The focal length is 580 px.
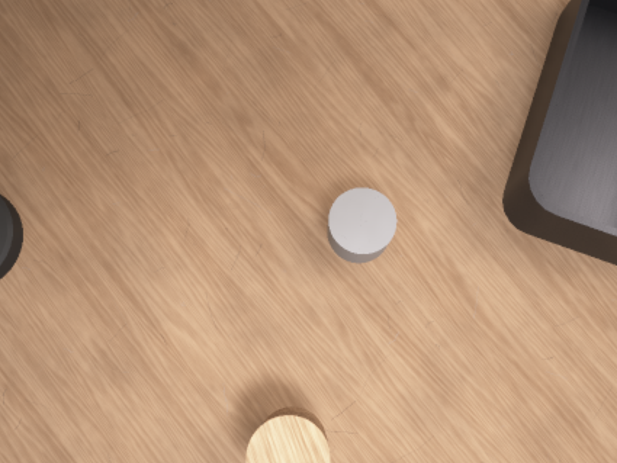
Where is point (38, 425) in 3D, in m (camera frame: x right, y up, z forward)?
(-0.212, -0.154, 0.459)

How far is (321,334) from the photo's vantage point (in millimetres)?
474

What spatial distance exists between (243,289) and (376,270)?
0.369ft

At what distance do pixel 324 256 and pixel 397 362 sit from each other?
0.348 feet

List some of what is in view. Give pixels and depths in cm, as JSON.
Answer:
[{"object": "cylinder", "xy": [288, 456], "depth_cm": 37.3}]

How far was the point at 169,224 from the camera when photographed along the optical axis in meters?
0.50

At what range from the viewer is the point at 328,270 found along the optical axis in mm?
487

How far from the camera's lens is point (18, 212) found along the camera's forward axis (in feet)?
1.64

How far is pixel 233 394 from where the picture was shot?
0.46 meters

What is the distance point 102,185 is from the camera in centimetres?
50.5

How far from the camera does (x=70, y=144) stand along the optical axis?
1.683ft

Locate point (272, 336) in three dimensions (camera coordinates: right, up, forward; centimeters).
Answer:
(-3.0, -8.6, 47.4)

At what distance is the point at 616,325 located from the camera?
47.5 centimetres
